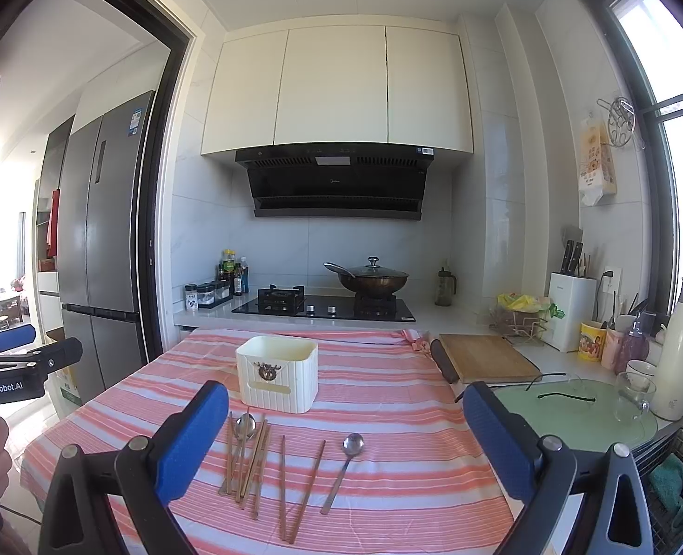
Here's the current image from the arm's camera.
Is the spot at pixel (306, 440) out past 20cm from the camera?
Yes
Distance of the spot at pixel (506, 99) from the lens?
~90.9cm
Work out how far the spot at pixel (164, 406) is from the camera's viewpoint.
~49.5cm
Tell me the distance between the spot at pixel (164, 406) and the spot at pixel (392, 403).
~51.4cm
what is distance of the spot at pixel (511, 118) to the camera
~92.0cm
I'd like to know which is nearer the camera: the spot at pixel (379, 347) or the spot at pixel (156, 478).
The spot at pixel (156, 478)
